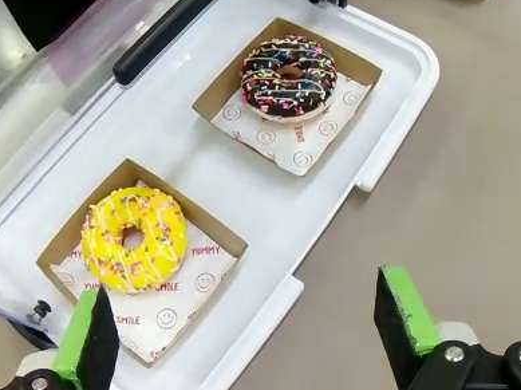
- Looking at the sprinkled chocolate donut located at [288, 75], how wide is it?
A. 155 millimeters
B. 263 millimeters
C. 91 millimeters
- C
- From the sprinkled chocolate donut located at [288, 75], how far is the yellow donut located at [137, 270]?
A. 226 millimeters
B. 412 millimeters
C. 1362 millimeters
D. 749 millimeters
- A
- What is the depth value of the sprinkled chocolate donut located at [288, 75]?
A. 458 millimeters
B. 1641 millimeters
C. 867 millimeters
- A
